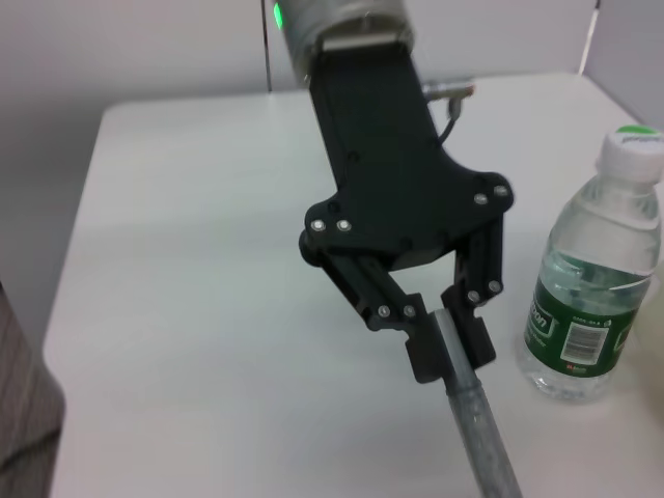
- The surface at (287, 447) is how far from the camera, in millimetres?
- Roughly 385 millimetres from the viewpoint.
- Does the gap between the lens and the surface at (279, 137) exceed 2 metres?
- No.
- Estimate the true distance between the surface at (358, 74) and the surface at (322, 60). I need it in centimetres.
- Around 1.7 centimetres, point to point.
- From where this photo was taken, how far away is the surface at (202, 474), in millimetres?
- 371 millimetres.
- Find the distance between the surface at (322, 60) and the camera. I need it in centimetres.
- It's 27.1 centimetres away.
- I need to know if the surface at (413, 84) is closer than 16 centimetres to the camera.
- No.
